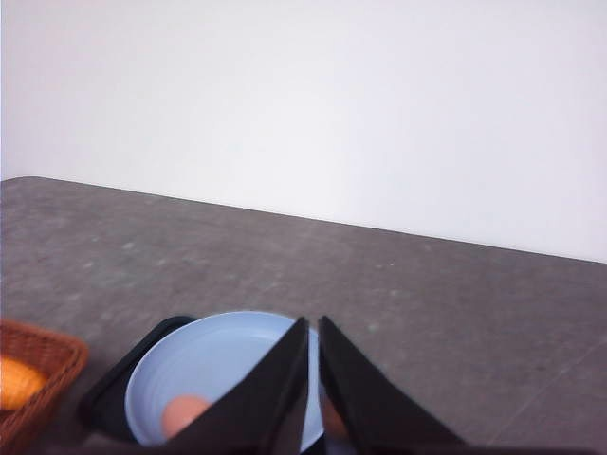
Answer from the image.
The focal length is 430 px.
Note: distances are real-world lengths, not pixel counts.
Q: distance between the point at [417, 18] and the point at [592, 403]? Around 54.4 cm.
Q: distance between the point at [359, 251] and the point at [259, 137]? Around 28.0 cm.
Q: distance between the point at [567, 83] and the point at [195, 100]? Around 60.4 cm.
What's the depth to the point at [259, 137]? The camera is 78.4 cm from the point at [259, 137].
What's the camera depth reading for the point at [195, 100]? The point at [195, 100] sits about 78.7 cm away.
